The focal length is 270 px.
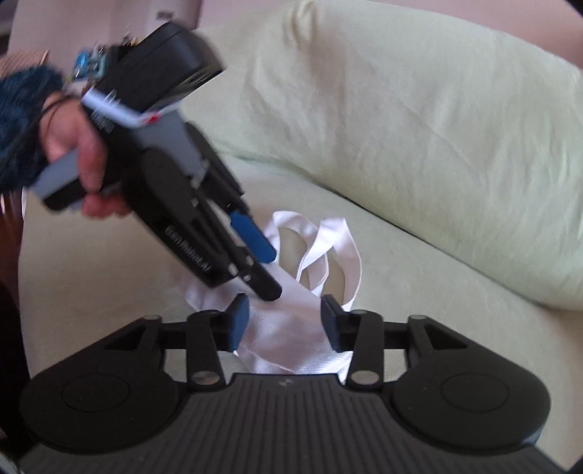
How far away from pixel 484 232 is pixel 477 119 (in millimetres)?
174

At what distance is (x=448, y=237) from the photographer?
1.265 feet

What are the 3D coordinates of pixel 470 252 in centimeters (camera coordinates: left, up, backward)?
(-29.5, -2.7, -36.6)

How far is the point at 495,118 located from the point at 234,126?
1.924 feet

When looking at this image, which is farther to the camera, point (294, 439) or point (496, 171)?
point (496, 171)

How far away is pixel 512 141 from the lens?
0.932ft

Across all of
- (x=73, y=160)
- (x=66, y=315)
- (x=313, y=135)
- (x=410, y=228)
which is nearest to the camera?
(x=73, y=160)

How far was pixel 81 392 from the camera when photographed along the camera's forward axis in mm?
41

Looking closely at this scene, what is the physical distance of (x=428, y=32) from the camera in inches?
12.63

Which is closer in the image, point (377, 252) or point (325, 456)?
point (325, 456)

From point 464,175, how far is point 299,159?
1.100 feet

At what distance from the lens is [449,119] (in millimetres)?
340

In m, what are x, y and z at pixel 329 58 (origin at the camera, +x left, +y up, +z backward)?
(-0.085, 0.339, -0.443)

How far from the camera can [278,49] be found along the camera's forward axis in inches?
20.40

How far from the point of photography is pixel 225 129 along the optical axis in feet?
2.24

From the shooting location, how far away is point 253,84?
23.02 inches

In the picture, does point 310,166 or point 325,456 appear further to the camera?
point 310,166

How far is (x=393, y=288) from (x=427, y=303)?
0.06 metres

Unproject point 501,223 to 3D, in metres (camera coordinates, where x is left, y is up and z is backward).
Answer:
(-0.328, 0.018, -0.322)

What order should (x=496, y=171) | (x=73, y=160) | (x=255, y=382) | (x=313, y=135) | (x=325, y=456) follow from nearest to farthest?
(x=325, y=456) < (x=255, y=382) < (x=73, y=160) < (x=496, y=171) < (x=313, y=135)

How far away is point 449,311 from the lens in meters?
0.35

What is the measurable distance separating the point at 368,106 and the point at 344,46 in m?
0.13

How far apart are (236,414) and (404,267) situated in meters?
0.43
